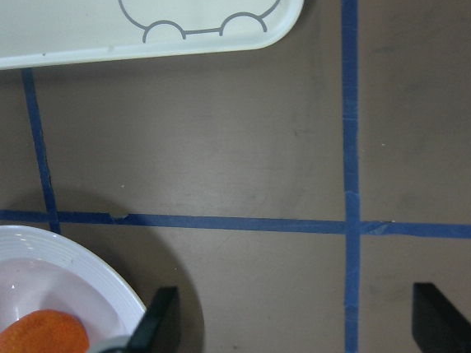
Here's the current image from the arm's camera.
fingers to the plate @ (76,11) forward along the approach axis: 12 cm
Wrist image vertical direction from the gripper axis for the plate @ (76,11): Up
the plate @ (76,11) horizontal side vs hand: Left
